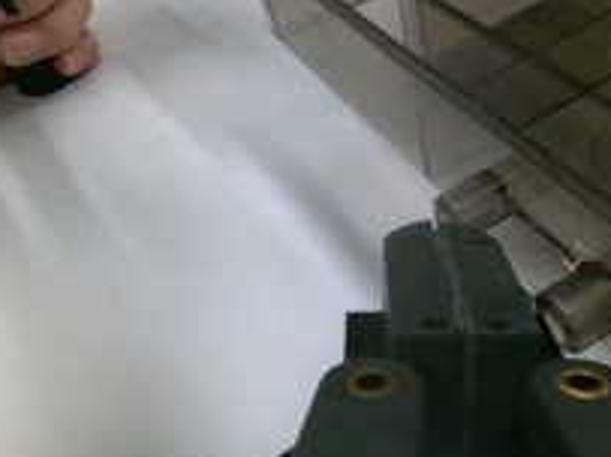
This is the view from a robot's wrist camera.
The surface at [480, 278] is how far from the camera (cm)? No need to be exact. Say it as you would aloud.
Eight centimetres.

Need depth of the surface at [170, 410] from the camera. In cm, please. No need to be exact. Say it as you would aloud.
Sixteen centimetres.

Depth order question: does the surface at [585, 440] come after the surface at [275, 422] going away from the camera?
No.

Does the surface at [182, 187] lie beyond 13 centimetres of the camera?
Yes.

